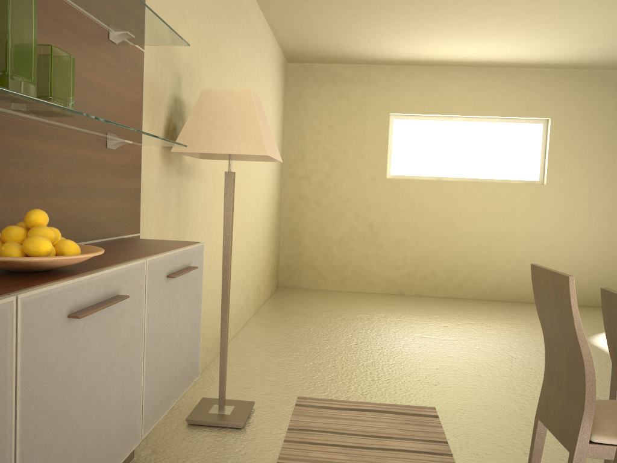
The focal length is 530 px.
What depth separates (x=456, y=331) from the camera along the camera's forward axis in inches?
206

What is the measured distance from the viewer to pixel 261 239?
5731mm

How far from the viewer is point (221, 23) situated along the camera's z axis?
3.73m

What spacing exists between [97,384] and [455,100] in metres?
6.38

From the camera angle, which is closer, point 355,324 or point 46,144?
point 46,144

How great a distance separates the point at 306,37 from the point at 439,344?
3540mm

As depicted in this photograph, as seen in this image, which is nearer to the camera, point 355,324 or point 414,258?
point 355,324

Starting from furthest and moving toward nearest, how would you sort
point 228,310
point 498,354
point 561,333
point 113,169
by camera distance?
point 498,354 > point 228,310 > point 113,169 > point 561,333

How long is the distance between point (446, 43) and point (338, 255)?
2.91m

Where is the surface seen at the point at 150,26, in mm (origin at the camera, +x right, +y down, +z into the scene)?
(-573, -744, 1936)

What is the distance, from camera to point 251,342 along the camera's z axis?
452 cm

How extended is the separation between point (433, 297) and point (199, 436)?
191 inches

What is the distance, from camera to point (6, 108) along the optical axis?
1314 millimetres

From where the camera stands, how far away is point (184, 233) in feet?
10.4

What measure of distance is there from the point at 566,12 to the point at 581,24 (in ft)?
1.35

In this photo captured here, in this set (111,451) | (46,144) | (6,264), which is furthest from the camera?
(46,144)

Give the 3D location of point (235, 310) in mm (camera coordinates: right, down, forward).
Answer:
(-634, 692, 4665)

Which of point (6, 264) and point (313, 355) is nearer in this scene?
point (6, 264)

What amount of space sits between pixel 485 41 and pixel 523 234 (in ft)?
8.31

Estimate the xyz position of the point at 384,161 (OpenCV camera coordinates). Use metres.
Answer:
(0.99, -0.92, 7.01)

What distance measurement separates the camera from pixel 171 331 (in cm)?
187

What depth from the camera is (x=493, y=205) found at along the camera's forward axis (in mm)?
6911

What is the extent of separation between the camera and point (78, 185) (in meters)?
1.86
